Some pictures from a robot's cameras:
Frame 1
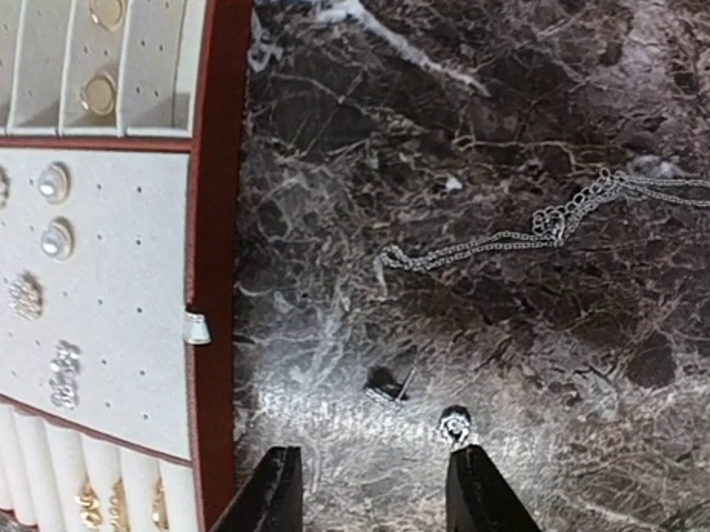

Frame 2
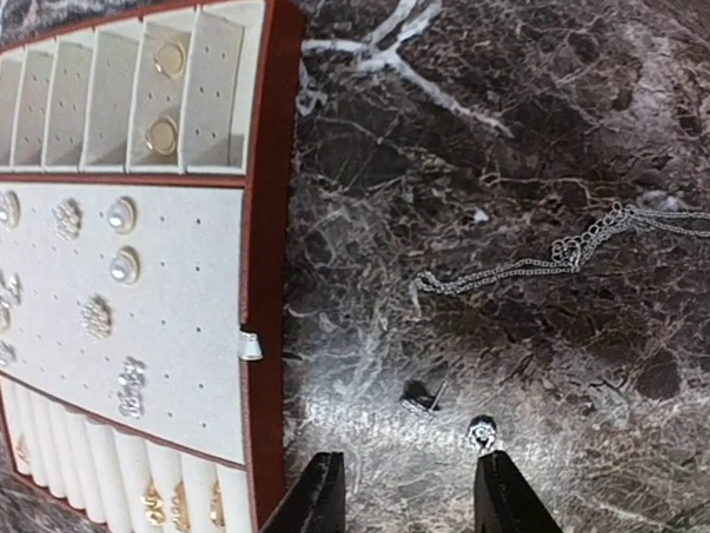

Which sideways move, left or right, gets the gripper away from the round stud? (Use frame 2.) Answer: right
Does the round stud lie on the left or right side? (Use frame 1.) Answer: left
